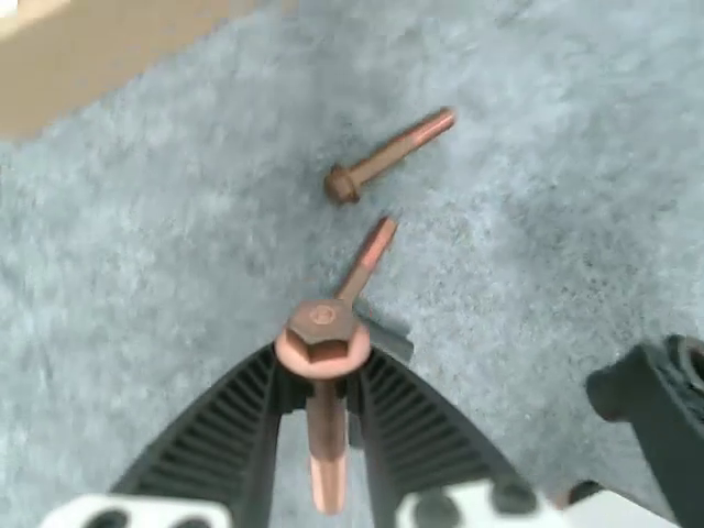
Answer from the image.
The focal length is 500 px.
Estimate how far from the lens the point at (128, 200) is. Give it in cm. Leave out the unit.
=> 22.2
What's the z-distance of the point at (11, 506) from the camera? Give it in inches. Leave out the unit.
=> 8.1
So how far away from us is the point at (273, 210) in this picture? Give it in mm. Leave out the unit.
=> 235
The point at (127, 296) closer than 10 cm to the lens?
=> no
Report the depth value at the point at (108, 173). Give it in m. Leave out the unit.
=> 0.221
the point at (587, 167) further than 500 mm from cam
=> no
